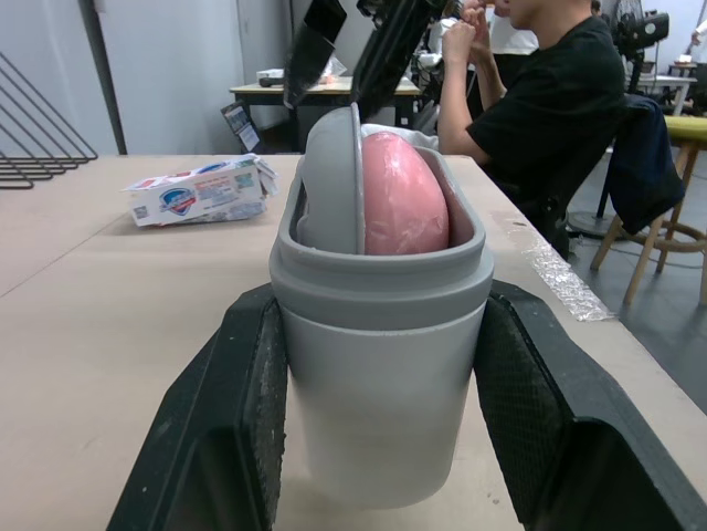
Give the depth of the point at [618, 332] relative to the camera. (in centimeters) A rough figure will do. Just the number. 25
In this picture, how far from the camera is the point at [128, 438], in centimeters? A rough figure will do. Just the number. 17
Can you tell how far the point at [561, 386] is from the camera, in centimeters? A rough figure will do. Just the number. 6
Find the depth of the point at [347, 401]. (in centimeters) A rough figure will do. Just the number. 8
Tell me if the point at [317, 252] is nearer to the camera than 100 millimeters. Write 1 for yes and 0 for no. 1
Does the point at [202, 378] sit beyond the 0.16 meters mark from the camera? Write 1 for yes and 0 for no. 0
